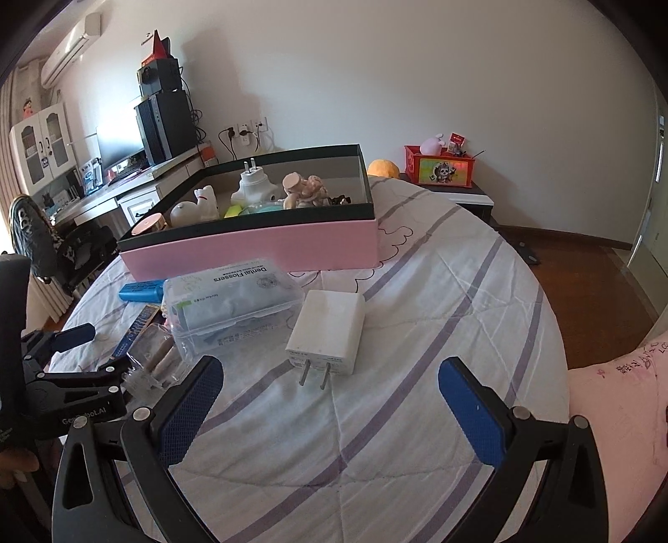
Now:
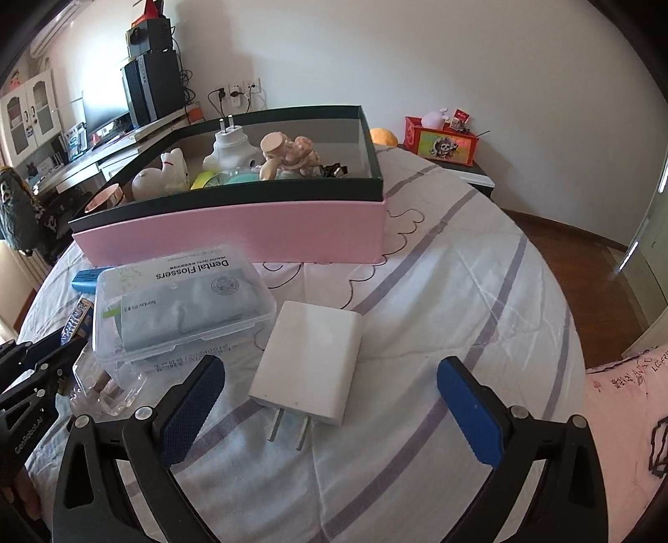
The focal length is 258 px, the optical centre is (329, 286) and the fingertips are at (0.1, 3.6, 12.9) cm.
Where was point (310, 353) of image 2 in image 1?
[328, 319]
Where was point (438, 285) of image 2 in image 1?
[422, 277]
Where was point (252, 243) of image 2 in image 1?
[278, 257]
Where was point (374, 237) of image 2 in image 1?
[371, 247]
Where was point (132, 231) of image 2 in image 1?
[174, 251]
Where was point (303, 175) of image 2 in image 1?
[316, 205]
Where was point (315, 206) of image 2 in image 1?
[326, 226]
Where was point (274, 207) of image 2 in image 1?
[294, 228]
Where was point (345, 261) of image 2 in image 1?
[351, 267]
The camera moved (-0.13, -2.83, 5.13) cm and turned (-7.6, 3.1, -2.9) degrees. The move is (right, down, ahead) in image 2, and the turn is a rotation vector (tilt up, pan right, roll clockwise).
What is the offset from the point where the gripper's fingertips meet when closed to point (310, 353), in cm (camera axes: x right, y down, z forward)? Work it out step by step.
In image 1: (328, 319)
Lens distortion: small
With the camera's turn undone = (328, 319) rotated by (7.6, -3.1, 2.9) degrees = (313, 284)
Parallax in y = 284 - 353 = -69 px
Pixels from centre = 284 - 286 = -2 px
Depth = (focal length * move down - pixels from centre * move ahead) / parallax = (258 * (-2.83) - (-2) * 5.13) / (-69) = (-730.14 - (-10.26)) / (-69) = -719.88 / (-69) = 10.4 cm
Right of the camera = (x - centre x) * depth / focal length = (310 - 329) * 10.4 / 258 = -0.8 cm
Down from the camera = (y - centre y) * depth / focal length = (353 - 286) * 10.4 / 258 = 2.7 cm
Offset = (right, down, depth) - fingertips = (-0.8, 2.7, 10.4) - (0.1, 3.6, 12.9) = (-0.9, -0.9, -2.5) cm
Would the fingertips close on that exact spot? maybe
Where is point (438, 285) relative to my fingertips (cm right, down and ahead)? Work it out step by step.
In image 1: (422, 277)
Lens distortion: small
With the camera's turn undone = (422, 277) rotated by (7.6, -3.1, 2.9) degrees = (409, 247)
Parallax in y = 247 - 285 = -38 px
Pixels from centre = 247 - 286 = -39 px
Depth = (focal length * move down - pixels from centre * move ahead) / parallax = (258 * (-2.83) - (-39) * 5.13) / (-38) = (-730.14 - (-200.07)) / (-38) = -530.07 / (-38) = 13.9 cm
Right of the camera ≈ 6.3 cm
Down from the camera ≈ -0.1 cm
Offset = (right, down, depth) - fingertips = (6.3, -0.1, 13.9) - (0.1, 3.6, 12.9) = (6.2, -3.7, 1.0) cm
Would the fingertips close on that exact spot? no
